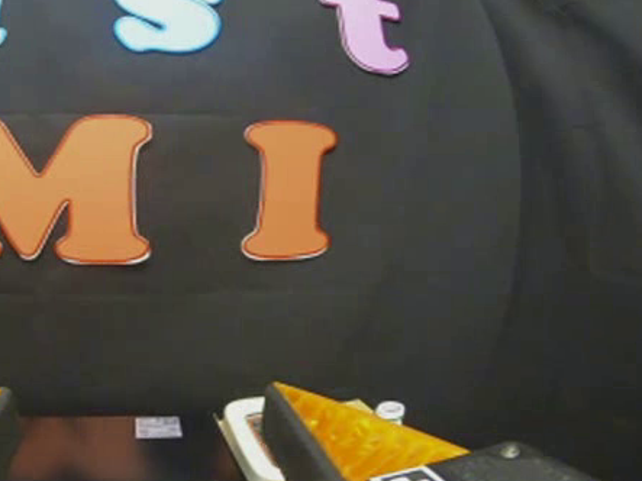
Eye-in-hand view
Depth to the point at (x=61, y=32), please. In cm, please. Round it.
66 cm.

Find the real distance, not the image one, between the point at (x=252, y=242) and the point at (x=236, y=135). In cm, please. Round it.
22 cm.

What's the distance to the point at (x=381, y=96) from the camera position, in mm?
926 mm.

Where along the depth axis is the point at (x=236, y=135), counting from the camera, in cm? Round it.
81 cm.

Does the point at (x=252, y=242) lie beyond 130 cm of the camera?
No.

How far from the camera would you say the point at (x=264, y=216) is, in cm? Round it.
84 cm.

